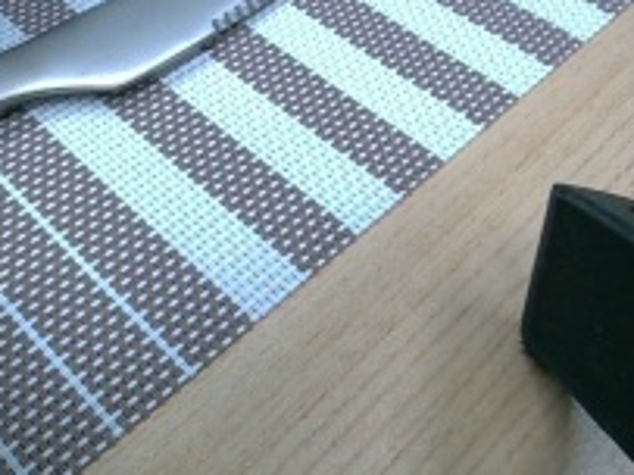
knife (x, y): column 82, row 45
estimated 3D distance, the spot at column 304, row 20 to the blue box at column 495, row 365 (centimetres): no blue box in view
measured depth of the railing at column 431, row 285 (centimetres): not in this picture
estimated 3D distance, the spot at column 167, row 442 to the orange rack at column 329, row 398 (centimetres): orange rack not visible
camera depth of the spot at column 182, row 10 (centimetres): 12.7
